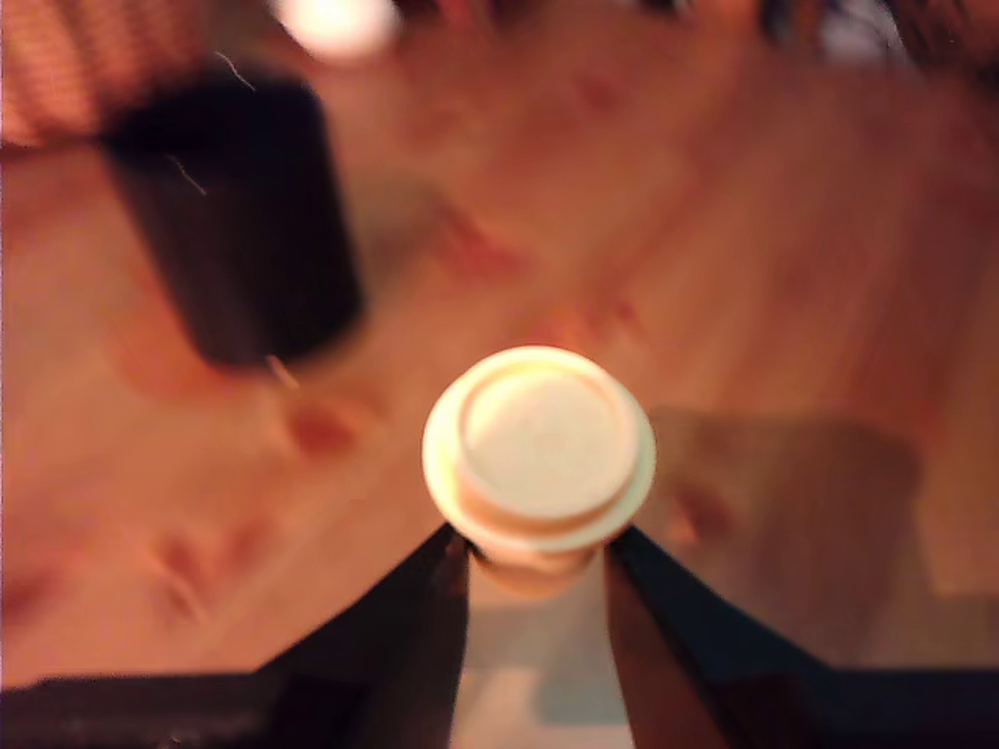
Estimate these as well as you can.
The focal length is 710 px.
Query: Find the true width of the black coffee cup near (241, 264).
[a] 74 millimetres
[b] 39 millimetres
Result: a
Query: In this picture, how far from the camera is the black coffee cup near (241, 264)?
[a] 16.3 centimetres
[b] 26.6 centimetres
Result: b
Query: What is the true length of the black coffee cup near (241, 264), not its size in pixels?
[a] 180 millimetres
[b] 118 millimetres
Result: b
